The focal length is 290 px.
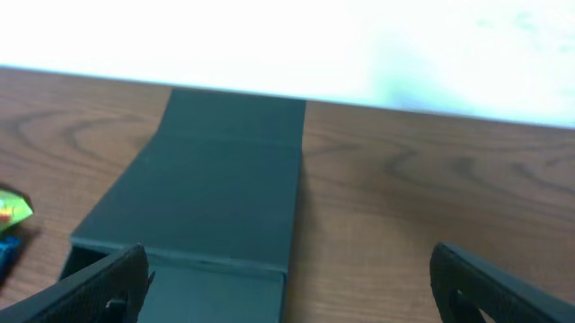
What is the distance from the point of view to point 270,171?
34.9cm

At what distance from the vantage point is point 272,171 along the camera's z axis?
0.350m

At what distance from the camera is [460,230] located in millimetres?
343

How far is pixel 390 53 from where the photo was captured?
349 mm

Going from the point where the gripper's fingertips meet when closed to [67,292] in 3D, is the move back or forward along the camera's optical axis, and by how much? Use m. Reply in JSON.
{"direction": "back", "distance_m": 0.032}

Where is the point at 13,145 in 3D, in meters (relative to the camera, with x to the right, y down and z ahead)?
(-0.373, -0.019, 0.397)

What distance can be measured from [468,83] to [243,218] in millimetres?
326

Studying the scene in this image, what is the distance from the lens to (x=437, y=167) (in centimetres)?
37.8

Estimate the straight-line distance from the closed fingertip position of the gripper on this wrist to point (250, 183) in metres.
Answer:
0.241

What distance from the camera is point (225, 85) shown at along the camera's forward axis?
440 millimetres

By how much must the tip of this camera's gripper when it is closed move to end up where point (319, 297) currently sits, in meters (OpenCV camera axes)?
(0.037, 0.113, 0.218)

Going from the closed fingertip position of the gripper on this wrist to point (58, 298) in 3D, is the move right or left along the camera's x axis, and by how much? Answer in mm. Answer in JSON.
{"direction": "left", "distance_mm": 47}

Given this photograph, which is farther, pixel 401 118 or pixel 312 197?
pixel 401 118

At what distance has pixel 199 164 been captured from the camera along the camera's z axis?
1.167 ft

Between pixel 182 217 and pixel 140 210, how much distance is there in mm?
45

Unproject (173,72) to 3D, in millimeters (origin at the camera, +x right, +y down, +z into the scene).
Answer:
(-165, -131, 432)

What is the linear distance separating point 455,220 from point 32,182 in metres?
0.534

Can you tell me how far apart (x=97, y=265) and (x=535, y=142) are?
50.8 cm

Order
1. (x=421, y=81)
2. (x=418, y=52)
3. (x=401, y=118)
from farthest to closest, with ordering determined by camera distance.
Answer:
(x=401, y=118) > (x=421, y=81) > (x=418, y=52)

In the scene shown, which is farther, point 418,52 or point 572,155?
point 572,155

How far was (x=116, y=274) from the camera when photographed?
7.8 cm

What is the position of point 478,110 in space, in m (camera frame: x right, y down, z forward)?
(0.272, -0.069, 0.406)

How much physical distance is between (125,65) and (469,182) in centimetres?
50.8

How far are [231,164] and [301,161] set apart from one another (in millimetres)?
91

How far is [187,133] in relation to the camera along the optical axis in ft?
1.325

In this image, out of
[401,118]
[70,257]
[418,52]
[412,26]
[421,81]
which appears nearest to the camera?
[70,257]

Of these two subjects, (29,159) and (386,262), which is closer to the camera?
(386,262)
